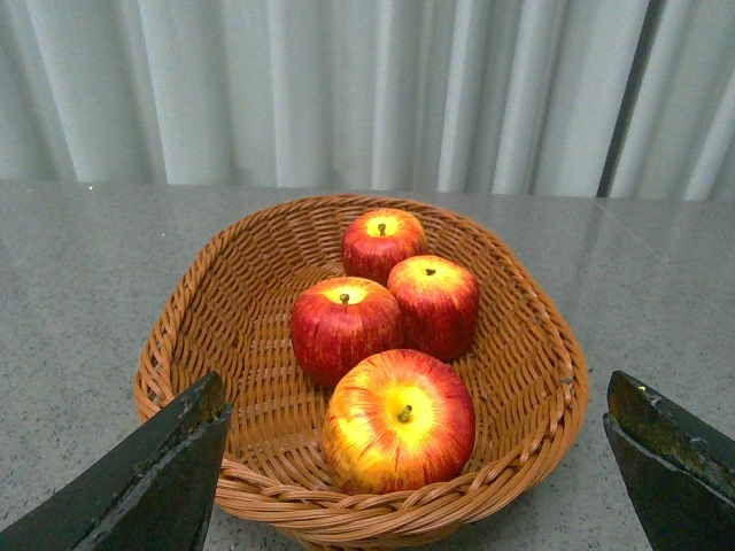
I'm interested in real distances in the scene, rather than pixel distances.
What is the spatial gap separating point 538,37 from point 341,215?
37.5 centimetres

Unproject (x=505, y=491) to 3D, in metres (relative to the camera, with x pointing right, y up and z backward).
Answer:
(0.053, -0.079, -0.173)

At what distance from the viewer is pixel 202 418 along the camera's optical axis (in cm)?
8.5

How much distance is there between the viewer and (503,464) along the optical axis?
0.181m

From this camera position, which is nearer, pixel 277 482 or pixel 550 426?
pixel 277 482

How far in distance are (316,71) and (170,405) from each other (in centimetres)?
61.5

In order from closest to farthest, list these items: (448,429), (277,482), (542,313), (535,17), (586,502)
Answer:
(277,482) < (448,429) < (586,502) < (542,313) < (535,17)

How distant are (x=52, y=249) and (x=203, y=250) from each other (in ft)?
0.829

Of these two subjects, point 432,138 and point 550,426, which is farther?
point 432,138

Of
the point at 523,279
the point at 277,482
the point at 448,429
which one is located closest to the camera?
the point at 277,482

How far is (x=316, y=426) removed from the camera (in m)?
0.268

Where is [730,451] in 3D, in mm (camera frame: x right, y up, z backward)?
(58, -27, -73)

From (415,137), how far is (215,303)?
1.500ft

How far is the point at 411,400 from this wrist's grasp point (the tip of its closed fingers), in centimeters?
10.9

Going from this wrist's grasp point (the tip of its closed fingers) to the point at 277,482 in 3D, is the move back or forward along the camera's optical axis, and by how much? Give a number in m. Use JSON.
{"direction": "forward", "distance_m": 0.073}

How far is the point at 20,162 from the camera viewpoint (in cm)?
69.0

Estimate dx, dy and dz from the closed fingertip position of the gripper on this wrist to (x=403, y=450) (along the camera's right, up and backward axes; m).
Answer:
(0.006, -0.048, -0.086)

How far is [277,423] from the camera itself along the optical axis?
0.268 metres

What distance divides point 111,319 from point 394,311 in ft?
0.817

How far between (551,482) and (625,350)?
0.529 feet

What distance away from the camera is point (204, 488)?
0.289 ft

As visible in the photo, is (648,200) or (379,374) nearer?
(379,374)

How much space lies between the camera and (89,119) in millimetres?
640

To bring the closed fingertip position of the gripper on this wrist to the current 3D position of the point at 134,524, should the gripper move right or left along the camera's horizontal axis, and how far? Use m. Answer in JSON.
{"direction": "left", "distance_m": 0.043}

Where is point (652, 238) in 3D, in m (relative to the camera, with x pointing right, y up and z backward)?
(0.350, 0.054, -0.556)

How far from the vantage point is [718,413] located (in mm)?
306

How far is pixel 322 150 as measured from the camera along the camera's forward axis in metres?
0.673
